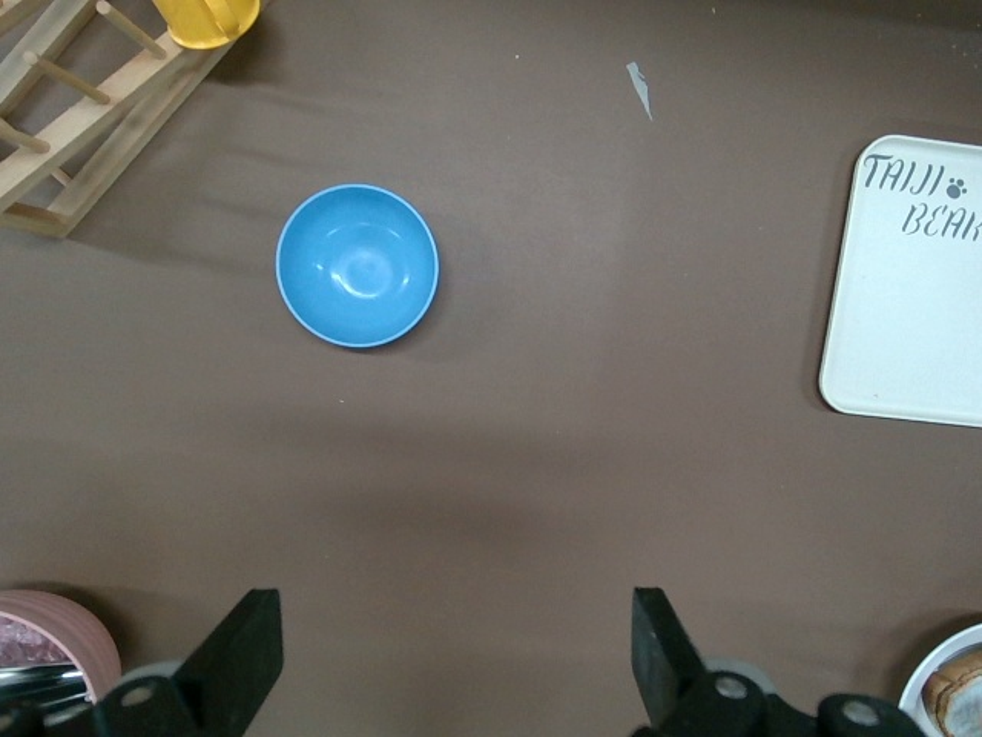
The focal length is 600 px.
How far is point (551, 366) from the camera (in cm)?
56.5
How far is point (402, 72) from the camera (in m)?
0.529
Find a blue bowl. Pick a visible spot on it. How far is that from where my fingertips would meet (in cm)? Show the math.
Where the fingertips would meet: pixel (458, 600), depth ≈ 16.4 cm
Blue bowl: pixel (356, 266), depth ≈ 53.2 cm
Forward = object depth - fingertip depth = 53.2 - 16.4 = 36.8 cm
Right of the fingertips ≈ -11.4 cm
Down from the fingertips ≈ -16.0 cm
Total distance = √(forward² + right² + down²) = √(36.8² + (-11.4)² + (-16.0)²) = 41.7 cm
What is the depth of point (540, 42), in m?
0.532
